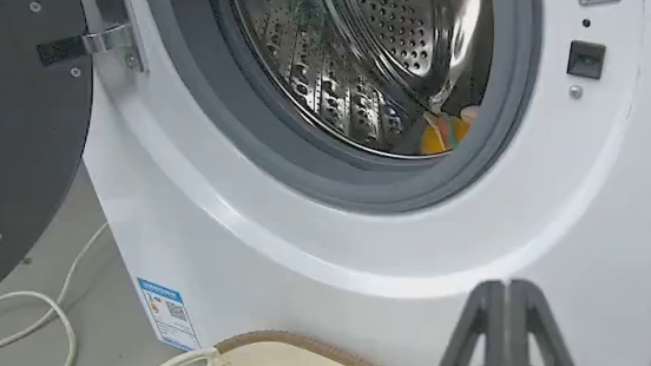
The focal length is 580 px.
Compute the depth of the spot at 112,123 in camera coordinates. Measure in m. Approx. 0.650 m.
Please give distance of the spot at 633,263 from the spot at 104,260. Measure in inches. Approx. 36.4 in.
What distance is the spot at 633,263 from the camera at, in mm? Approx. 374 mm.
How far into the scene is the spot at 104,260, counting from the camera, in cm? Approx. 109.1 cm.
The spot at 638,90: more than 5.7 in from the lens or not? Yes.
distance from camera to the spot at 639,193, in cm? Approx. 35.0 cm.
